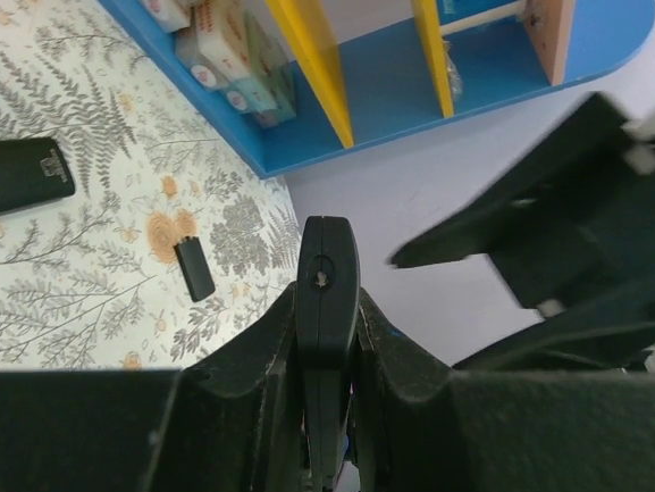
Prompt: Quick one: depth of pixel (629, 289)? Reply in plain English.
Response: By my estimate, pixel (629, 289) is 0.174 m from the camera.

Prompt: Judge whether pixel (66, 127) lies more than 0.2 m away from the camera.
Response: yes

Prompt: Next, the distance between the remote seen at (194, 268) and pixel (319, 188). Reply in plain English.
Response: The segment joining the remote seen at (194, 268) and pixel (319, 188) has a length of 0.398 m.

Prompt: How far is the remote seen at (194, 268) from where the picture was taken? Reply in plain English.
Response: The remote seen at (194, 268) lies at roughly 0.418 m from the camera.

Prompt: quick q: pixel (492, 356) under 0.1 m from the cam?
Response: no

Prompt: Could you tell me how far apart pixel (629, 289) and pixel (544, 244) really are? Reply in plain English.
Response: Measured point to point, pixel (629, 289) and pixel (544, 244) are 0.054 m apart.

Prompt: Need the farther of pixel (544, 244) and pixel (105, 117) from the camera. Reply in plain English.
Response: Comparing how far pixel (544, 244) and pixel (105, 117) are from the camera, the farther is pixel (105, 117).

